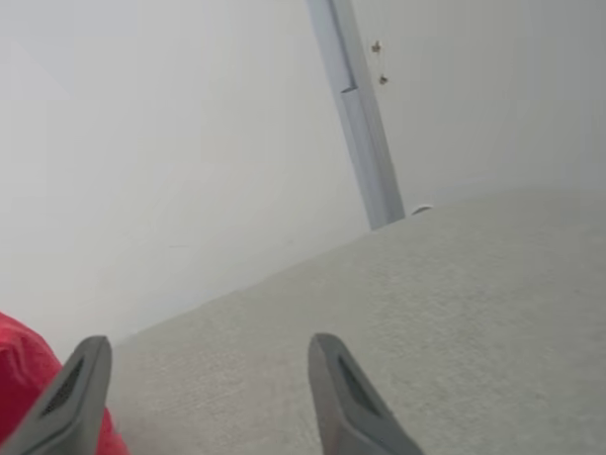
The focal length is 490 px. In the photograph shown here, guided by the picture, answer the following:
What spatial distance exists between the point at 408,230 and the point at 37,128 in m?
0.39

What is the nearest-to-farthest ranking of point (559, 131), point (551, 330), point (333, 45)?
point (551, 330) → point (333, 45) → point (559, 131)

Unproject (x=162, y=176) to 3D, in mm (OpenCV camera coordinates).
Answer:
(-160, -59, 546)

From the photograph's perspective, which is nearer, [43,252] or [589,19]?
[43,252]

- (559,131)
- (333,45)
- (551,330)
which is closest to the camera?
(551,330)

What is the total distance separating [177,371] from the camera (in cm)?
33.9

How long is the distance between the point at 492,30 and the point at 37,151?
0.56 meters

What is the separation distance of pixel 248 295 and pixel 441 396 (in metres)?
0.19

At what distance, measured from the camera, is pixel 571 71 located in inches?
28.61

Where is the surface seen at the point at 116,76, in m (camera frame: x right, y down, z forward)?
(-0.197, -0.161, 0.502)

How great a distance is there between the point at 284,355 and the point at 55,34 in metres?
0.40

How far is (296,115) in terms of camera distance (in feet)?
1.92

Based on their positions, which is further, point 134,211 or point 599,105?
point 599,105

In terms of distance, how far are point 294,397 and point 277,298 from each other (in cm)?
11.8

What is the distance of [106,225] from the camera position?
0.54 m

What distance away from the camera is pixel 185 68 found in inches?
20.73

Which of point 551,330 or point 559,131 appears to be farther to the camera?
point 559,131

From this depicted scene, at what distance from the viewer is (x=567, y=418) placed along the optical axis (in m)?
0.24

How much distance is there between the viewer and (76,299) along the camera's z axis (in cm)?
54.5

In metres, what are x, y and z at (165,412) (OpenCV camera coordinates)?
(-0.088, 0.121, 0.300)

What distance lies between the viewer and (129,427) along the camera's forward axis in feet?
0.98

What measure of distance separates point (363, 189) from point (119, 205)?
0.30 meters

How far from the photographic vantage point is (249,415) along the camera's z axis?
27.9 centimetres
